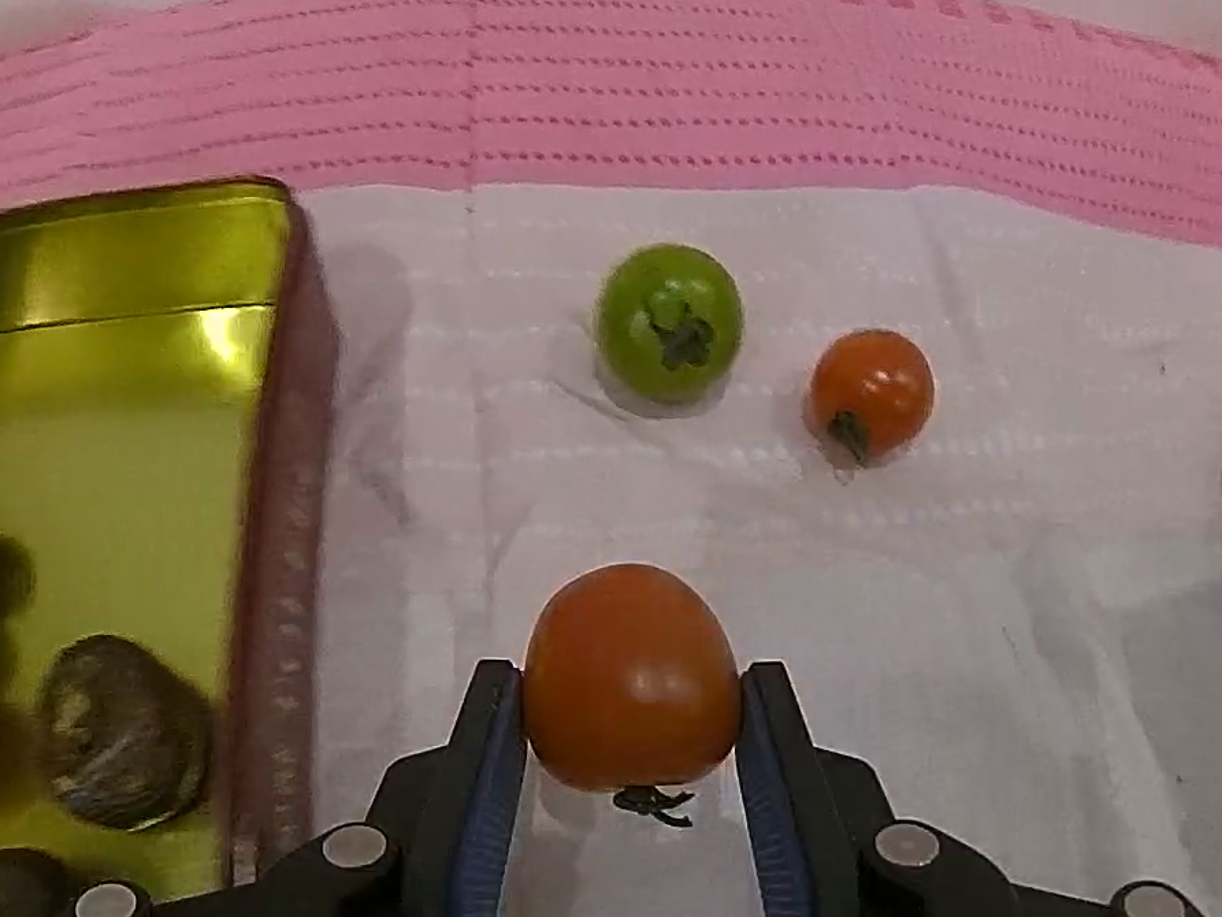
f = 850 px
Suppose a robot labels objects in order along a horizontal pass, and the small red tomato near (869, 401) gets a later label than the green tomato near (672, 315). Did it start at the left or right?
Answer:
left
If this photo were flipped horizontally, which side of the small red tomato near (869, 401) would the green tomato near (672, 315) appear on, right or left?
Answer:
right
